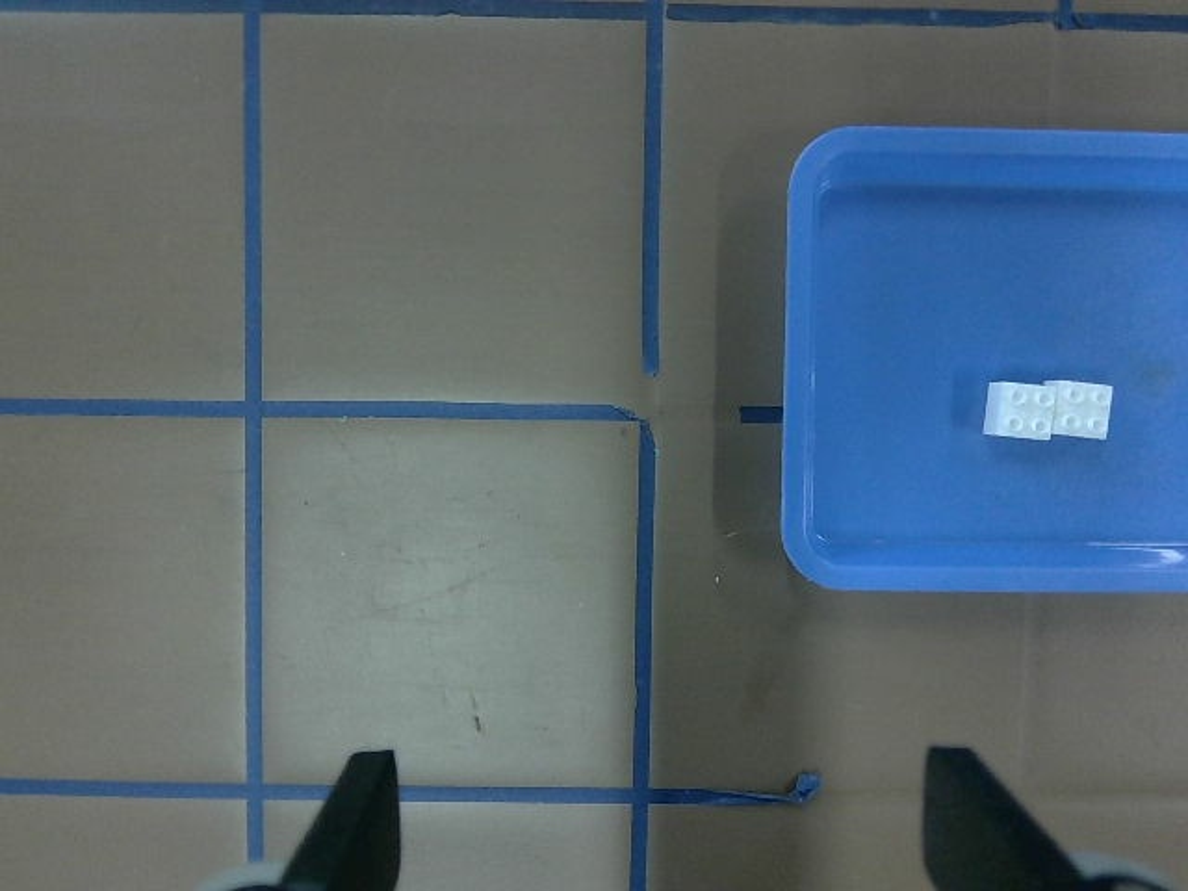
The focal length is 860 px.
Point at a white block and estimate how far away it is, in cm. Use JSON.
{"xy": [1021, 409], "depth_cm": 50.5}
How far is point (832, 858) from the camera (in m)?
0.539
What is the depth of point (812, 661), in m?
0.532
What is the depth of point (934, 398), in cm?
52.3
